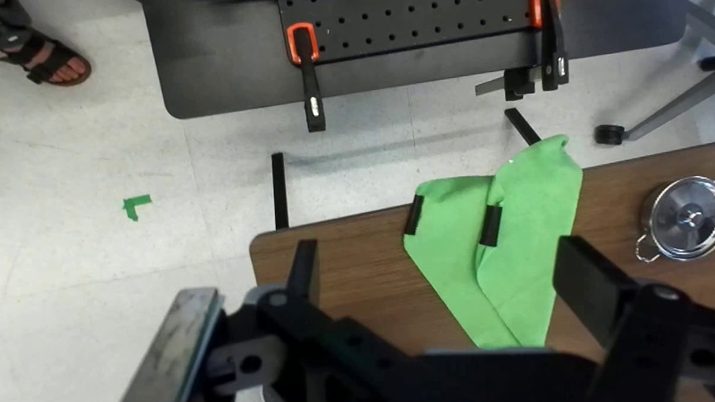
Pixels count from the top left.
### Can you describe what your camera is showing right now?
I'm looking down at a wooden tabletop with a green cloth and a lidded metal pot on it, next to a dark table with orange-and-black clamps, with a pale floor and someone's sandaled foot also in view.

### I need to know which is nearer the camera, the lid seen at x=693, y=219 or the spot at pixel x=375, y=107.
the lid seen at x=693, y=219

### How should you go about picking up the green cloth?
Pinch a loose edge of the fabric and lift slowly, since pieces of black tape may be holding it in place.

